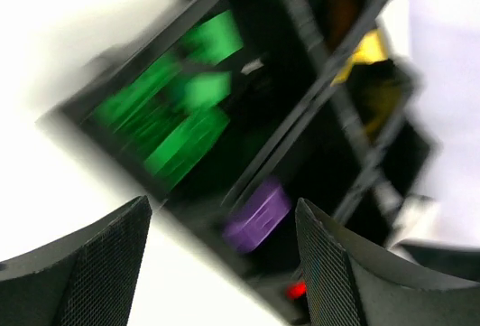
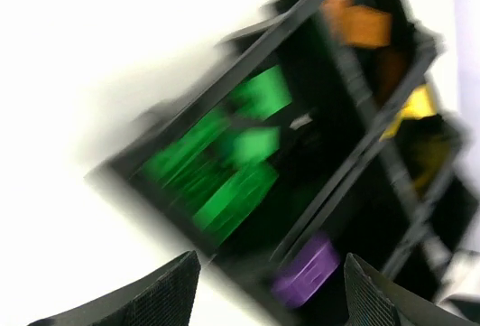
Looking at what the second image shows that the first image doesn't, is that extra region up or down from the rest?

up

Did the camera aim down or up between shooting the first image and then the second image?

up

